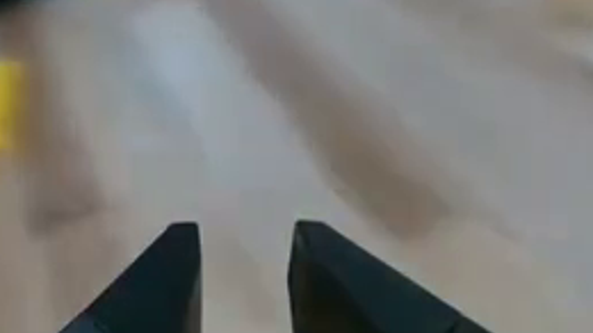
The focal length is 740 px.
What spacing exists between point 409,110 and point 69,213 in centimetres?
16.3

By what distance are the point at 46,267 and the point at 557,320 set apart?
19.5 cm

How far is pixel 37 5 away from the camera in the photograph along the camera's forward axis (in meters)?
0.523

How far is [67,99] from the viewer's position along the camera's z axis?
41.3 cm

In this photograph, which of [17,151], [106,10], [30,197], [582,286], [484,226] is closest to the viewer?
[582,286]

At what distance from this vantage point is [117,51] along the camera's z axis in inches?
17.59

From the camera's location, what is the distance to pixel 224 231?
0.309m

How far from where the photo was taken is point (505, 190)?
0.303 metres

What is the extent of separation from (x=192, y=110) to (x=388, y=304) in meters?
0.310

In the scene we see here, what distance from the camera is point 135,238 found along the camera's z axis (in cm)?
31.5

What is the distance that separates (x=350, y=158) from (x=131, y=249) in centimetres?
10.3

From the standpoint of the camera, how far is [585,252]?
27.5 centimetres

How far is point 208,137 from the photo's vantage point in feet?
1.183

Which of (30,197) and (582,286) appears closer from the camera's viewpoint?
(582,286)

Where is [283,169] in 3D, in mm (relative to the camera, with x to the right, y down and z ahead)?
(-7, 1, 333)

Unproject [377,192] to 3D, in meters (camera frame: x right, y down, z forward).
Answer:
(0.032, 0.010, 0.314)

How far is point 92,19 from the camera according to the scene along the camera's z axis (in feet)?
1.600

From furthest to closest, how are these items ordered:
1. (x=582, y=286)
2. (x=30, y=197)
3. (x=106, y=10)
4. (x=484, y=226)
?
(x=106, y=10) → (x=30, y=197) → (x=484, y=226) → (x=582, y=286)

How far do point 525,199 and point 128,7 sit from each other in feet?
0.983

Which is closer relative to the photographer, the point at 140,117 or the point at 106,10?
the point at 140,117

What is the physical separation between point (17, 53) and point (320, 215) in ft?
0.880

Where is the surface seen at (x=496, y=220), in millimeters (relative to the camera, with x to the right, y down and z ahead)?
(72, 19, 292)

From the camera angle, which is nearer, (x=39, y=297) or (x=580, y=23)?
(x=39, y=297)
